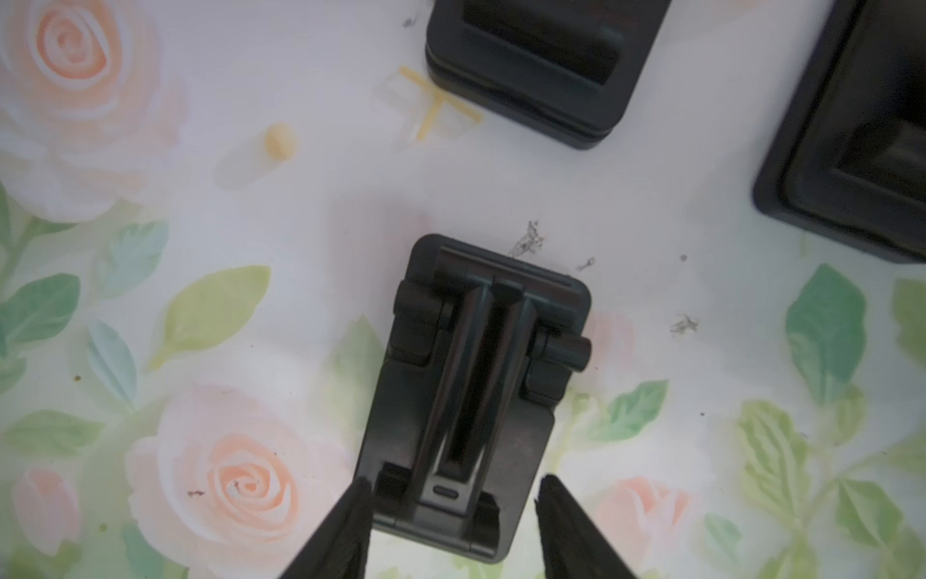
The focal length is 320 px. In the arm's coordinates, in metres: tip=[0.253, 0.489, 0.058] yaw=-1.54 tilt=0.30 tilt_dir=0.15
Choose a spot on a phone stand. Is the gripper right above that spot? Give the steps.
Phone stand: at (470, 401)
Spot straight below the gripper: (458, 455)
Offset right in the picture ≈ 0.004 m
Offset up in the picture ≈ 0.018 m
Picture right, in the arm's axes = (cos(yaw), sin(yaw)) = (cos(-1.54), sin(-1.54)) = (0.031, -1.000)
Picture up, in the arm's axes = (-sin(yaw), cos(yaw)) = (1.000, 0.031)
Move = offset right * picture right + offset up * picture up = 0.004 * (0.031, -1.000) + 0.018 * (1.000, 0.031) = (0.018, -0.003) m
Target = tip + move = (0.253, 0.489) + (0.018, -0.003) = (0.271, 0.486) m
Distance to move = sqrt(0.018^2 + (-0.003)^2) = 0.018 m
Lined up (within 0.02 m)? 0.018 < 0.02, so yes
